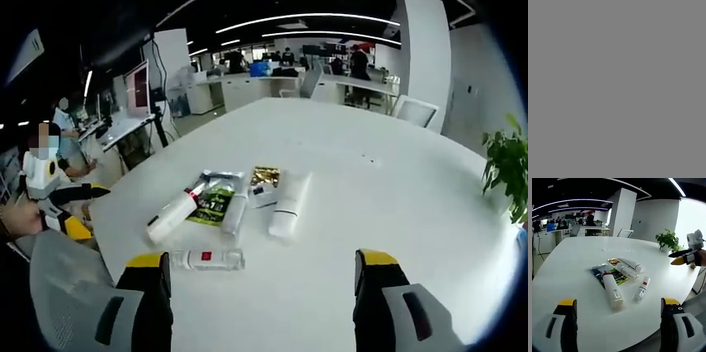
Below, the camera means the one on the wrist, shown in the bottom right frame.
Judging from the image, how far is the gold sachet at <612, 262> from the big white bottle at <612, 293> in m? No need to be exact. Number only.
Answer:
0.25
Measure the straight-line distance from the white table at <556, 272> to pixel <671, 224>. Measure in m. No need to be exact. Number only.
Answer:
2.97
Estimate the distance that separates pixel <632, 297> and the green packet at <616, 278>. Measure in m. No need to be exact. Number only.
Answer:
0.11
Estimate depth: the white table at <556, 272>. Measure in m. No need to be exact. Number only.
Answer:
0.28
Can you see whether the big white bottle at <612, 293> or the green packet at <616, 278> is farther from the camera?
Answer:
green packet
How far would I have to move to get from pixel <601, 255> to pixel <579, 289> in a straight line in m? No need to be exact. Number only.
Answer:
0.31
Give me the range from the camera to the gold sachet at <612, 262>. Measure in m. No need to be exact. Number only.
Answer:
0.45
Please report the distance between the lens and pixel <633, 290>. Measure in m. No need to be exact. Number only.
Answer:
0.29
